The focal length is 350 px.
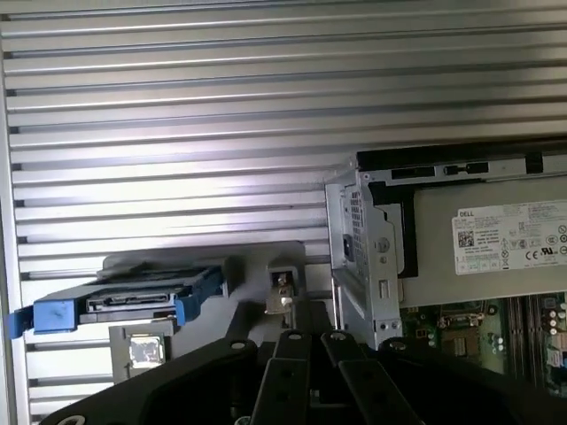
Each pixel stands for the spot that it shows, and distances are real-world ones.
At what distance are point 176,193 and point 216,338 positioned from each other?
163mm

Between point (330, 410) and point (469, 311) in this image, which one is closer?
point (330, 410)

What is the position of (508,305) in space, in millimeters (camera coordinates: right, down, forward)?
(237, 93, 366)

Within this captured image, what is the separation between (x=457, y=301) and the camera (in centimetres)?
22.7

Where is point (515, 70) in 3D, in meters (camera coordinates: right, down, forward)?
(0.252, -0.160, 0.378)

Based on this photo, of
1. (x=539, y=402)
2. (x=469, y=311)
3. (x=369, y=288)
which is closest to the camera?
(x=539, y=402)

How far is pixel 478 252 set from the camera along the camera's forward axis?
0.226 metres

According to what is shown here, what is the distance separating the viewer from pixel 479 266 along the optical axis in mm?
226

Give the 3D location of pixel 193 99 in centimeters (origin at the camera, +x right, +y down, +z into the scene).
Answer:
(-9.8, -12.6, 37.5)

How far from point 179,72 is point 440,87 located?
0.928 feet

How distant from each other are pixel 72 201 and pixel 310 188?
26.0cm

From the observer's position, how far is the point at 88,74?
0.375m

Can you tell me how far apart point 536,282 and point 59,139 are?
0.454 meters

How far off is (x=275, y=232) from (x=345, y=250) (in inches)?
3.14

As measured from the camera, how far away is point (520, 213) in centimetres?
22.5

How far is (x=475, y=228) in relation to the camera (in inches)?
8.86

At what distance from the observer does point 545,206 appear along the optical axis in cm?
22.5

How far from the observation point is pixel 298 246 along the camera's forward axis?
380 millimetres

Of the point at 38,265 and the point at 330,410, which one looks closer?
the point at 330,410

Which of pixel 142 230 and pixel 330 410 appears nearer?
pixel 330 410

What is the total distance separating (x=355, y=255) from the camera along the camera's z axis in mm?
317

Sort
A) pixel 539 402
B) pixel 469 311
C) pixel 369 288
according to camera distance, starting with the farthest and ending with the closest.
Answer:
pixel 469 311 > pixel 369 288 > pixel 539 402

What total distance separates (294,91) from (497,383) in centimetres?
33.9
